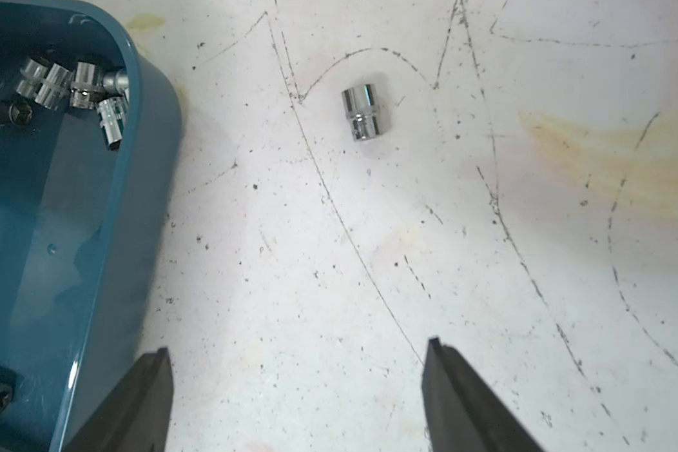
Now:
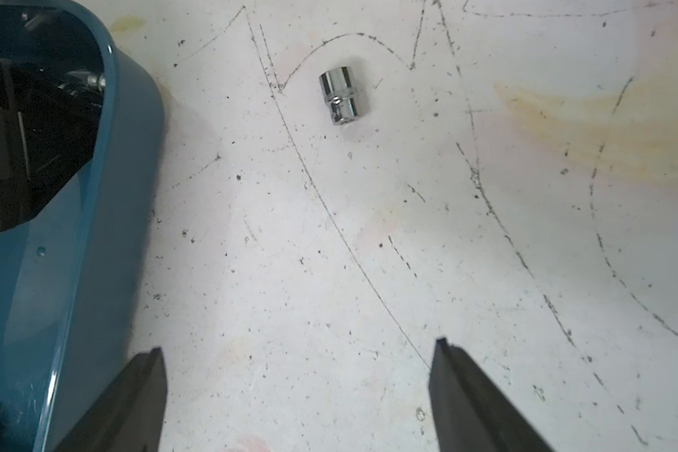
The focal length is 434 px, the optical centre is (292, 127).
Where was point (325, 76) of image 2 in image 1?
[347, 92]
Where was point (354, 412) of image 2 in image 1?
[363, 427]
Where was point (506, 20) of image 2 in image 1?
[534, 46]
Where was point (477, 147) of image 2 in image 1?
[497, 173]
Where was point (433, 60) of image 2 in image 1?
[457, 81]
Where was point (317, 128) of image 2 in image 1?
[336, 142]
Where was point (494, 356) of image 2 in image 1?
[504, 380]
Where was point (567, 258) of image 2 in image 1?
[582, 290]
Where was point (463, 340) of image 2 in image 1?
[473, 361]
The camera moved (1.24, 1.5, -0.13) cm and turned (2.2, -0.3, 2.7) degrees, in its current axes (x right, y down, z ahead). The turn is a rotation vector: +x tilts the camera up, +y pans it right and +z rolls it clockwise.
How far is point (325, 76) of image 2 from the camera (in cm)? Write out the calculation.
Same point in image 1: (347, 92)
Lens distortion: small
With the camera's turn undone = (347, 92) rotated by (-2.2, 0.3, -2.7) degrees = (348, 106)
Disparity in y = 106 - 76 = 30 px
Pixels from centre = 106 - 127 = -21 px
Depth = (focal length * move down - pixels from centre * move ahead) / disparity = (434 * 1.5 - (-21) * (-0.13)) / 30 = (651 - 2.73) / 30 = 648.27 / 30 = 21.6 cm
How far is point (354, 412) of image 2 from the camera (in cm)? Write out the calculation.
Same point in image 1: (363, 427)
Lens distortion: small, but non-square pixels can throw off triangulation
Estimated depth ≈ 20.3 cm
